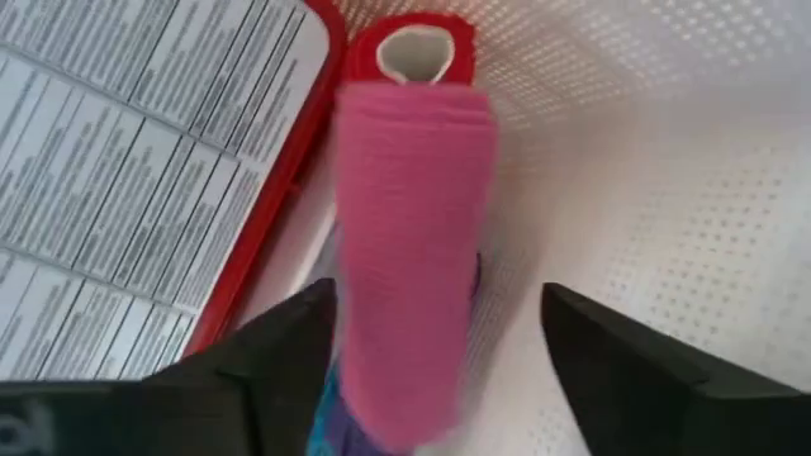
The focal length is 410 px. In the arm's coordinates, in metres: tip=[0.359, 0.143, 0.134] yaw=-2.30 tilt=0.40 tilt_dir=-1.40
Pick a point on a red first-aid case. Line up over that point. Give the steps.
Red first-aid case: pixel (140, 165)
Where the gripper would land: (432, 294)
Error right in the image ~ -0.085 m
Error up in the image ~ 0.039 m
Image right, in the arm's axes = (cos(yaw), sin(yaw)) = (cos(-2.30), sin(-2.30)) = (-0.666, -0.746)
Image up, in the arm's axes = (-sin(yaw), cos(yaw)) = (0.746, -0.666)
Move = error right * image right + error up * image up = -0.085 * (-0.666, -0.746) + 0.039 * (0.746, -0.666) = (0.086, 0.037) m
New position = tip + move = (0.359, 0.143) + (0.086, 0.037) = (0.445, 0.180) m
Distance to move = sqrt(0.086**2 + 0.037**2) = 0.094 m
Already lined up (within 0.02 m)? 0.094 >= 0.02, so no
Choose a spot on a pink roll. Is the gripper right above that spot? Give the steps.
Pink roll: pixel (412, 241)
Where the gripper would land: (432, 294)
Error right in the image ~ -0.008 m
Error up in the image ~ 0.016 m
Image right, in the arm's axes = (cos(yaw), sin(yaw)) = (cos(-2.30), sin(-2.30)) = (-0.666, -0.746)
Image up, in the arm's axes = (-sin(yaw), cos(yaw)) = (0.746, -0.666)
Move = error right * image right + error up * image up = -0.008 * (-0.666, -0.746) + 0.016 * (0.746, -0.666) = (0.017, -0.005) m
New position = tip + move = (0.359, 0.143) + (0.017, -0.005) = (0.376, 0.138) m
Distance to move = sqrt(0.017**2 + (-0.005)**2) = 0.018 m
Lined up (within 0.02 m)? 0.018 < 0.02, so yes
